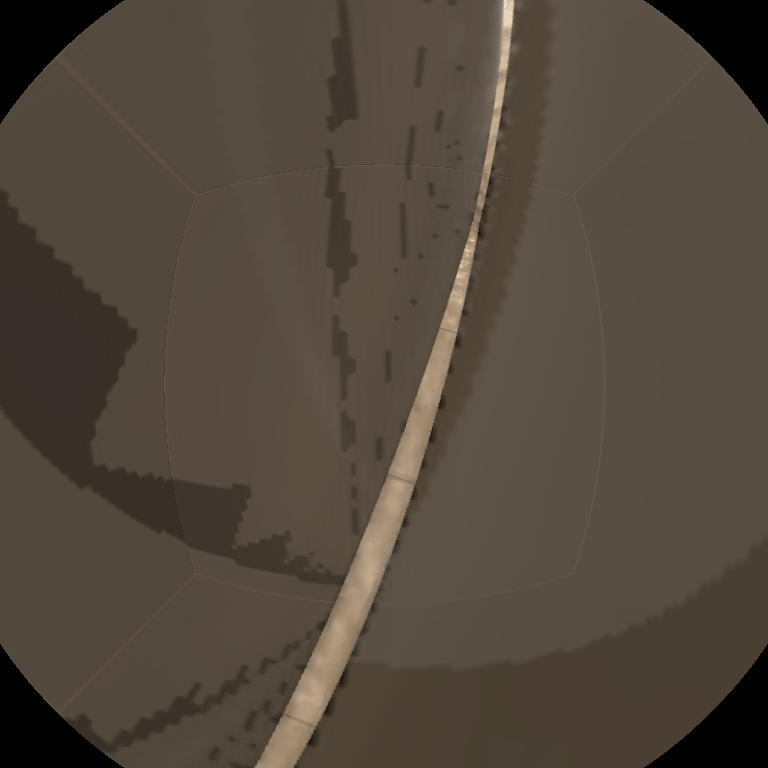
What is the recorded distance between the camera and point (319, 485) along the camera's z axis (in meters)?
0.100

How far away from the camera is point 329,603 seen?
9.80 inches

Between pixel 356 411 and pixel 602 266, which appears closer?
pixel 602 266

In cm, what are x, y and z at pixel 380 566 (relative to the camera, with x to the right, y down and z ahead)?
(-0.5, 27.1, 35.5)

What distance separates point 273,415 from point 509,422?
5.4cm

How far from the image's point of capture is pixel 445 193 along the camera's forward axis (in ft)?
0.604

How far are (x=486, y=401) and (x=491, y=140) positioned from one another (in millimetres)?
2089

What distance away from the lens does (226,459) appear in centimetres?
4.2

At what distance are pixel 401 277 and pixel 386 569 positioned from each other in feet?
1.221

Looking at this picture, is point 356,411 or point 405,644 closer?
point 405,644

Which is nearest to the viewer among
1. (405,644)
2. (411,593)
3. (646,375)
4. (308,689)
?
(646,375)

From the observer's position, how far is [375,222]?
75mm

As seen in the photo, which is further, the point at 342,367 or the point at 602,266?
the point at 342,367

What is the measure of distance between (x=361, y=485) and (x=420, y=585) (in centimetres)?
12.1

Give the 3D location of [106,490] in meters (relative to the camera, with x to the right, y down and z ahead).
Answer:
(-0.031, 0.012, 0.019)

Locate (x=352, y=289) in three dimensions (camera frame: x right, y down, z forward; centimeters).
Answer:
(-0.9, -2.7, 7.6)

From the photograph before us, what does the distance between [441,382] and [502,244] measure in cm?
46.3

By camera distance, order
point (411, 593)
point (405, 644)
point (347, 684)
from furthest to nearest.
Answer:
point (347, 684) > point (411, 593) > point (405, 644)

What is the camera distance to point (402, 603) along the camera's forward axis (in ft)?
0.348

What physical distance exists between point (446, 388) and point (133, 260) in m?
0.450

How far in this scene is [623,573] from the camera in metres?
0.013

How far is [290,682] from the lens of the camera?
15.7 centimetres

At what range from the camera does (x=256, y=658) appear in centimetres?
6.8
